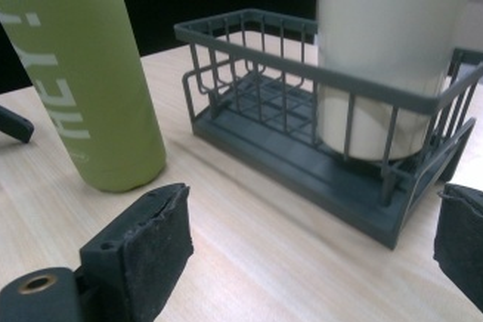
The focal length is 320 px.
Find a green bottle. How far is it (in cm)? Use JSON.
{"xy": [71, 36], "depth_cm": 18.5}
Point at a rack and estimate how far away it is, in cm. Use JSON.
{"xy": [266, 110], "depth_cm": 31.2}
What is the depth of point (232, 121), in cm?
31.1
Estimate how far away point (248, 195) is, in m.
0.256
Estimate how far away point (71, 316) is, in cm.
5.0
